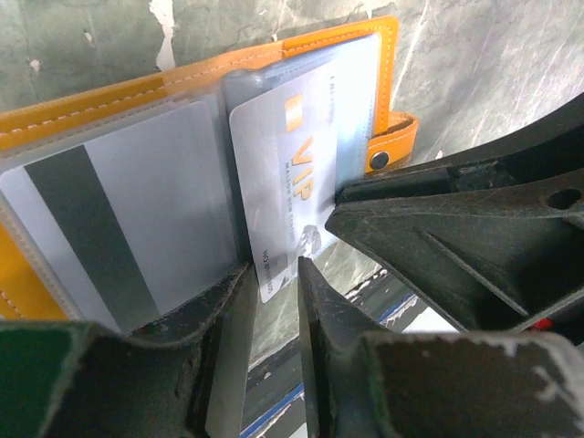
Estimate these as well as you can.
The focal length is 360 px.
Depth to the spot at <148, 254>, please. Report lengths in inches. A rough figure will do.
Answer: 4 in.
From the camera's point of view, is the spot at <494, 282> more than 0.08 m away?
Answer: Yes.
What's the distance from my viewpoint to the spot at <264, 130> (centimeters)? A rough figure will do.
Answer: 11 cm.
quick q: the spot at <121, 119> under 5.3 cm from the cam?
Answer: No.
